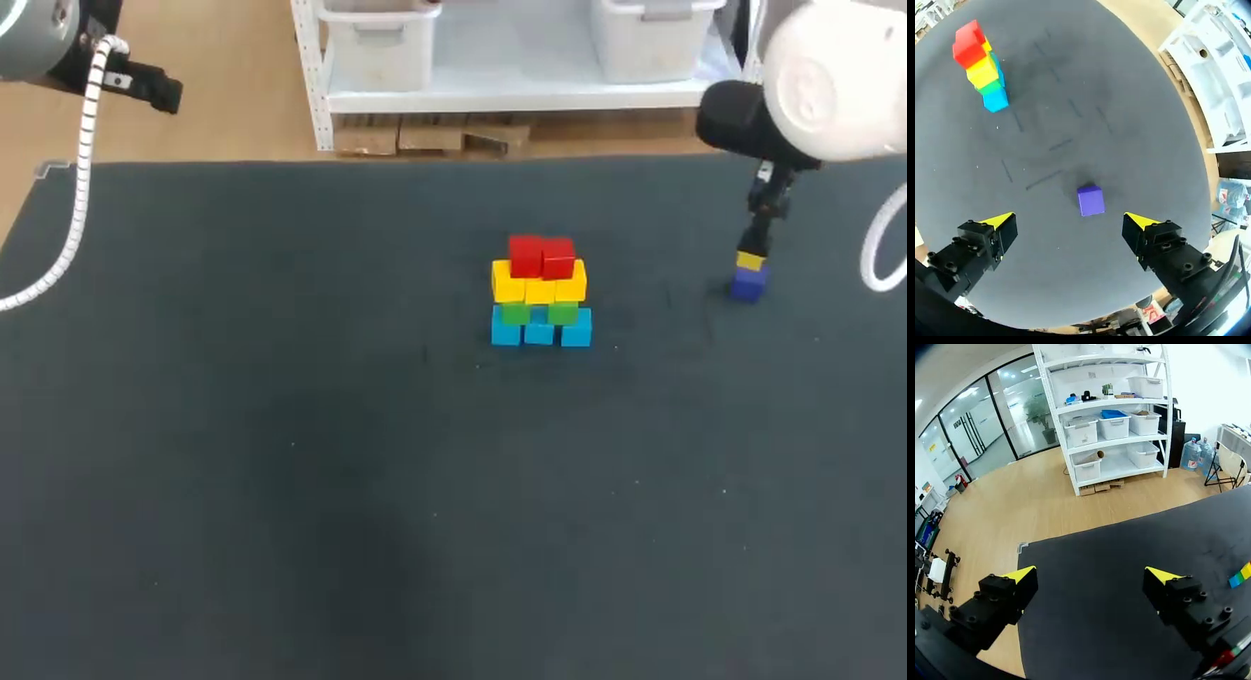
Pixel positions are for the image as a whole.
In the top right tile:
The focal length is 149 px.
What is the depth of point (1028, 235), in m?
0.20
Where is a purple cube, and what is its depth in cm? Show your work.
Location: (1090, 200)
Endpoints: (1078, 201), (1102, 196)
Apparent size = sqrt((1102 - 1078)^2 + (201 - 196)^2) = 25 px
Actual size ≈ 3.0 cm
Distance = focal length * actual size / apparent size = 149 * 3.0 / 25 = 17.9 cm
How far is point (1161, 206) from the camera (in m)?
0.21
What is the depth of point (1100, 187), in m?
0.21
